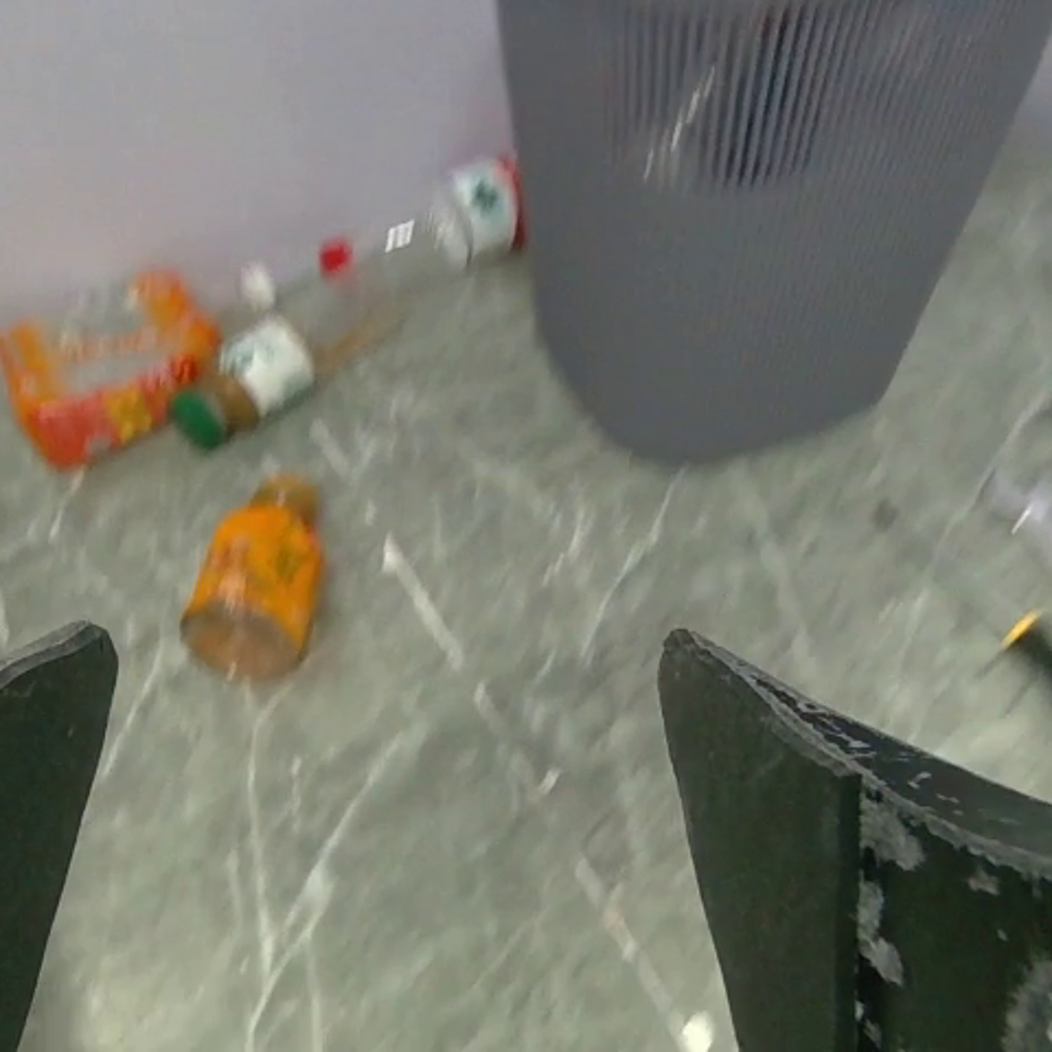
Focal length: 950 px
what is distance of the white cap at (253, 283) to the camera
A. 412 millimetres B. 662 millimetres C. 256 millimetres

B

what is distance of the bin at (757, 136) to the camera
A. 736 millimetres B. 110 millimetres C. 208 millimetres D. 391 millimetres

D

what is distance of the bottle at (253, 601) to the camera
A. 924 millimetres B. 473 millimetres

B

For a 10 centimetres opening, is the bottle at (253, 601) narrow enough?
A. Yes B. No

A

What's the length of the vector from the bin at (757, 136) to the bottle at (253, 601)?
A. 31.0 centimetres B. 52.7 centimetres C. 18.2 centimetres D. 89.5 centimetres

A

